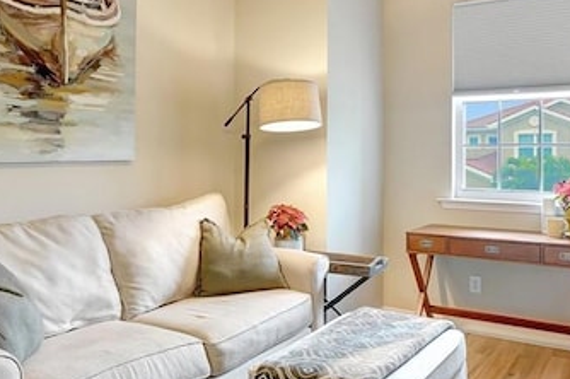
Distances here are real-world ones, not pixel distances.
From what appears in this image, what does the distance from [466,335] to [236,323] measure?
2092 millimetres

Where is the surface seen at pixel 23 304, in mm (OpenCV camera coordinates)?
(-889, 391, 1954)

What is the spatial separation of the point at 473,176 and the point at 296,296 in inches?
72.5

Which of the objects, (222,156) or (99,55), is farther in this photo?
(222,156)

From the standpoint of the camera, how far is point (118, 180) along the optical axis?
3135 millimetres

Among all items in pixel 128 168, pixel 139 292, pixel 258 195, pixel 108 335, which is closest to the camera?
pixel 108 335

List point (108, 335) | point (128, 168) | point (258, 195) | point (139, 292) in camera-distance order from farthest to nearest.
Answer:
1. point (258, 195)
2. point (128, 168)
3. point (139, 292)
4. point (108, 335)

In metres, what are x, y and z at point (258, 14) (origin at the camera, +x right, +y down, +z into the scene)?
(-0.18, -1.17, 3.85)

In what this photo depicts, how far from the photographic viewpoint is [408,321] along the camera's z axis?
2501mm

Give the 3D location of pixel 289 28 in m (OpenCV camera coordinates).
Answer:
(0.03, -1.04, 3.70)

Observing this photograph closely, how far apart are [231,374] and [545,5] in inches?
119

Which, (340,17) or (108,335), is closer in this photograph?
(108,335)

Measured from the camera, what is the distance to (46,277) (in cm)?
231

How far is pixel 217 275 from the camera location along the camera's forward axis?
9.43 feet

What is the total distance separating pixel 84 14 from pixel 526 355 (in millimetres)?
3177

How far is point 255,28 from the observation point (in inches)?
152

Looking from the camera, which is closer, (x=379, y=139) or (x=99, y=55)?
(x=99, y=55)

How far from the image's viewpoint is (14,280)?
2.10 metres

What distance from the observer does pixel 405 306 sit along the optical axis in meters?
4.18

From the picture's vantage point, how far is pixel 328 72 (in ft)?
11.7

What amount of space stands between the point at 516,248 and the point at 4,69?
2.87m

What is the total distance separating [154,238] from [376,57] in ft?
7.35

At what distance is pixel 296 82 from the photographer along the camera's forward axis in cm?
329
